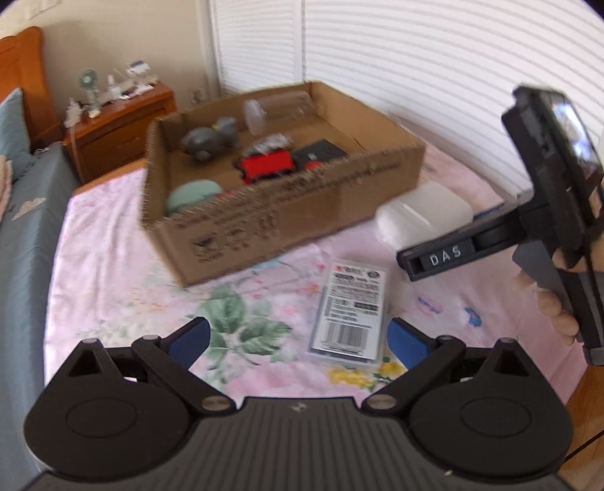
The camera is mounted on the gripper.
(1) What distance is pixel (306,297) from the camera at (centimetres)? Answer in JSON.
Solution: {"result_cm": 22.3}
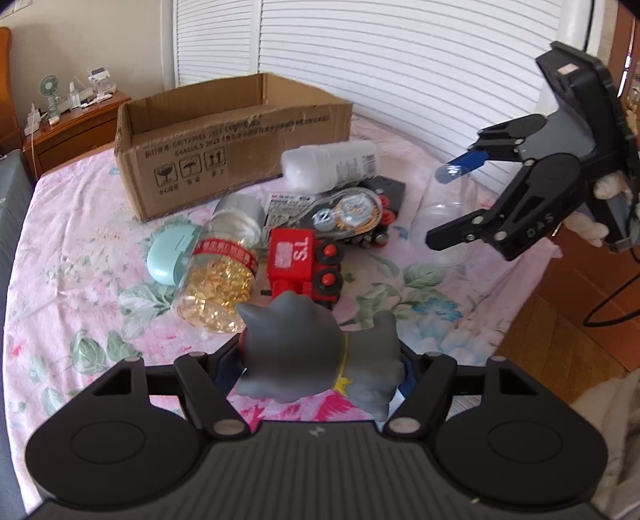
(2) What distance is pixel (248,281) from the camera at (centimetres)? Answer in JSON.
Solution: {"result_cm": 17.9}
